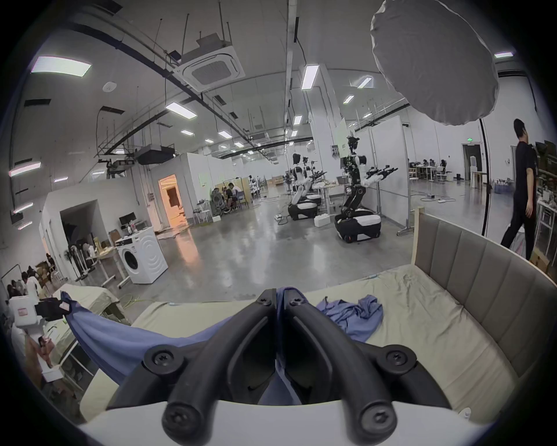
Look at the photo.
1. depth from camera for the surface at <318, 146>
The camera is 5.37m from the surface at <318, 146>.
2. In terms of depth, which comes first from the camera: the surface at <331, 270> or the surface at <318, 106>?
The surface at <331, 270> is in front.
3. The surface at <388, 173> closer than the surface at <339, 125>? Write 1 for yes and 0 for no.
1
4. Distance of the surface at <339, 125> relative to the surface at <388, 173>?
Roughly 1.97m in a straight line.
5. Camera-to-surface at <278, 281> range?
It's 1.83m away.
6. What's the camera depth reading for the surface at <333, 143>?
Roughly 5.16m.
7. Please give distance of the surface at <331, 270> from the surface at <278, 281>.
Looks like 0.63m.
